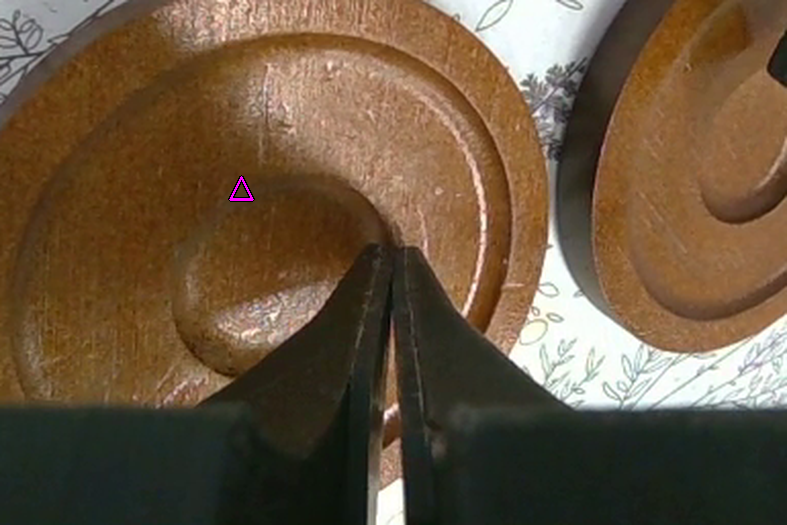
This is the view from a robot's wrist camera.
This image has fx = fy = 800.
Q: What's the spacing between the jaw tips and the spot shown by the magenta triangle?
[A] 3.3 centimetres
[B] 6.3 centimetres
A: A
